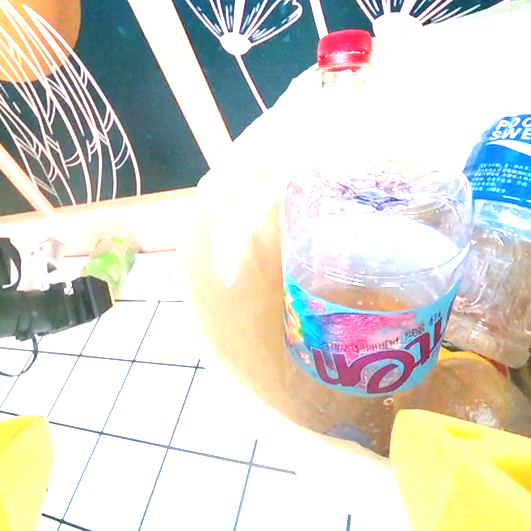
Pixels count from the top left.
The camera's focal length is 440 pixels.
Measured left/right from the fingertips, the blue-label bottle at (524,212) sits 15 cm to the right.
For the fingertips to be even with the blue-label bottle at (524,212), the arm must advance 13 cm.
